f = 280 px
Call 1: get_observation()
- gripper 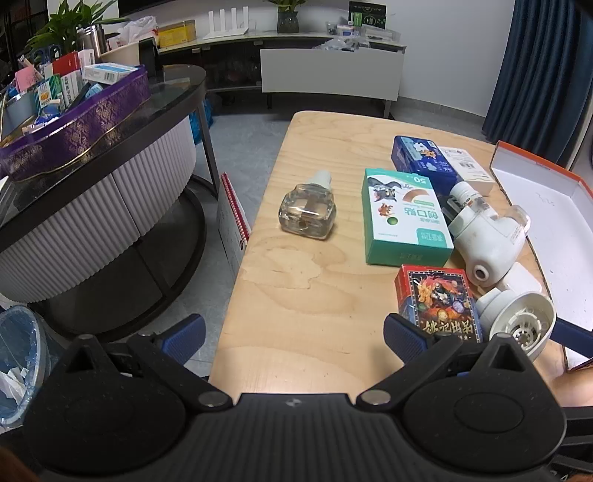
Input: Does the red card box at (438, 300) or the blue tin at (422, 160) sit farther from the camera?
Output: the blue tin
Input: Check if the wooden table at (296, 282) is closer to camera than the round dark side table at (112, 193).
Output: yep
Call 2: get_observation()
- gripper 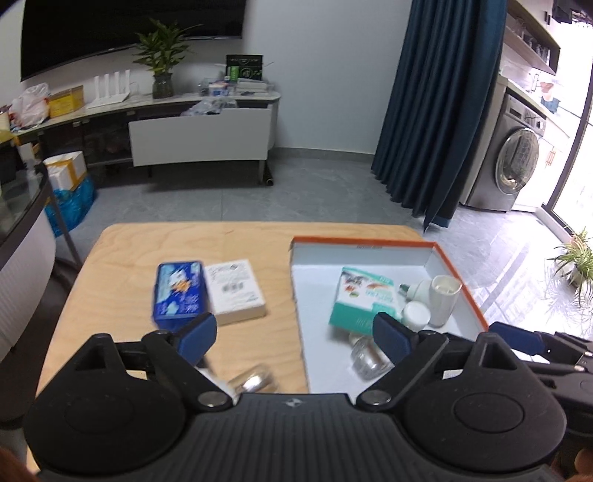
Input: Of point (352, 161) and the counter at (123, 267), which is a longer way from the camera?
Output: point (352, 161)
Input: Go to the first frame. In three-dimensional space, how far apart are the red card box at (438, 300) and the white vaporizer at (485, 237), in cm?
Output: around 7.0 cm
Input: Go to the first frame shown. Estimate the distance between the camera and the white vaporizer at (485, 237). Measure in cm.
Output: around 18.5 cm
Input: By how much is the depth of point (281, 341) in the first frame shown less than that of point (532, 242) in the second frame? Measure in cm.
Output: 124.7 cm
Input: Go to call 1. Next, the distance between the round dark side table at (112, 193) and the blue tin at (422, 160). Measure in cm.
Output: around 43.4 cm
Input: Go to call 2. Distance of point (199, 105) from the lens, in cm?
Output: around 99.5 cm
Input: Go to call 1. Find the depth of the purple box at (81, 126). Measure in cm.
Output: around 23.3 cm
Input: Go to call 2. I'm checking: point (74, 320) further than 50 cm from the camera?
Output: nope
